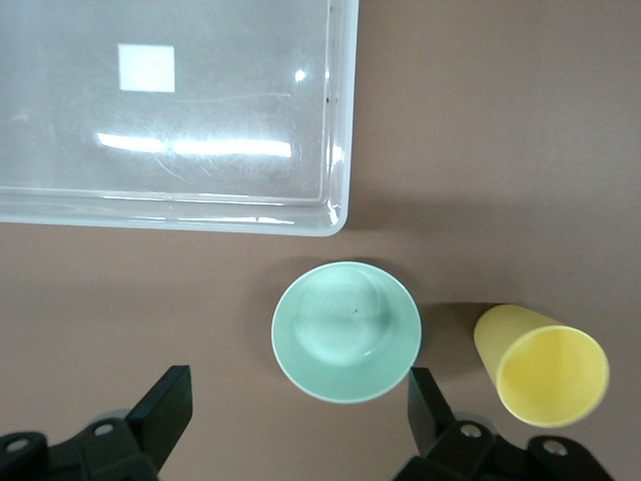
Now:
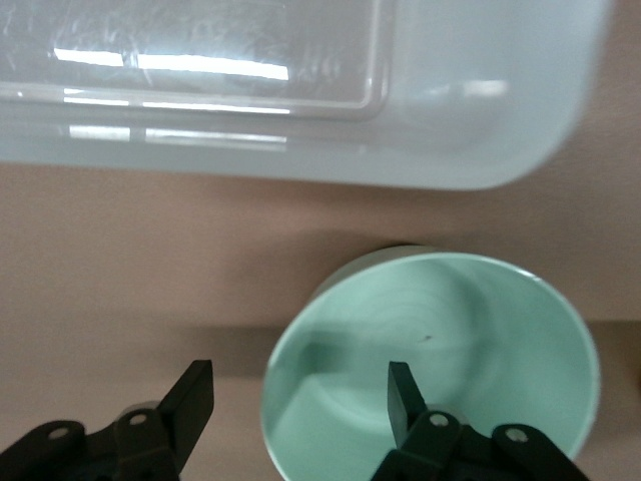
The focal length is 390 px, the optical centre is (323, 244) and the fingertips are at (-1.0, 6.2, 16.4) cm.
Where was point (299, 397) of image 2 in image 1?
[291, 340]
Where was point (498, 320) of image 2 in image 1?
[389, 300]
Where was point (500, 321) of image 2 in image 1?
[390, 300]
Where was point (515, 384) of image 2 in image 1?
[399, 333]
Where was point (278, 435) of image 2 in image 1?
[283, 359]
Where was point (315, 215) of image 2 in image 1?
[296, 249]
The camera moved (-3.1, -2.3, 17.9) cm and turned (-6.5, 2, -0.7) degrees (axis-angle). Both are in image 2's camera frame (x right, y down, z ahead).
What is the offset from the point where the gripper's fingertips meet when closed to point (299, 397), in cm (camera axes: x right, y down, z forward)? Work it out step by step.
Same point in image 1: (291, 340)
Lens distortion: small
With the camera's turn undone = (291, 340) rotated by (6.5, -2, 0.7) degrees = (277, 294)
Disparity in y = 294 - 397 = -103 px
Pixels from centre = 294 - 244 = 50 px
Depth = (focal length * move down - pixels from centre * move ahead) / disparity = (390 * (-2.3) - 50 * 17.9) / (-103) = (-897 - 895) / (-103) = -1792 / (-103) = 17.4 cm
Right of the camera = (x - centre x) * depth / focal length = (299 - 323) * 17.4 / 390 = -1.1 cm
Down from the camera = (y - centre y) * depth / focal length = (397 - 244) * 17.4 / 390 = 6.8 cm
Offset = (right, down, depth) - fingertips = (-1.1, 6.8, 17.4) - (-1.0, 6.2, 16.4) = (-0.1, 0.6, 1.0) cm
Between the fingers? maybe
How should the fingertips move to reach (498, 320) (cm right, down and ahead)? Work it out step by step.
Same point in image 1: (389, 300)
Lens distortion: small
With the camera's turn undone = (389, 300) rotated by (6.5, -2, 0.7) degrees = (374, 256)
Disparity in x = 374 - 498 = -124 px
Pixels from centre = 374 - 323 = 51 px
Depth = (focal length * move right - pixels from centre * move ahead) / disparity = (390 * (-3.1) - 51 * 17.9) / (-124) = (-1209 - 912.9) / (-124) = -2121.9 / (-124) = 17.1 cm
Right of the camera = (x - centre x) * depth / focal length = (498 - 323) * 17.1 / 390 = 7.7 cm
Down from the camera = (y - centre y) * depth / focal length = (320 - 244) * 17.1 / 390 = 3.3 cm
Offset = (right, down, depth) - fingertips = (7.7, 3.3, 17.1) - (-1.0, 6.2, 16.4) = (8.7, -2.9, 0.7) cm
Between the fingers? no
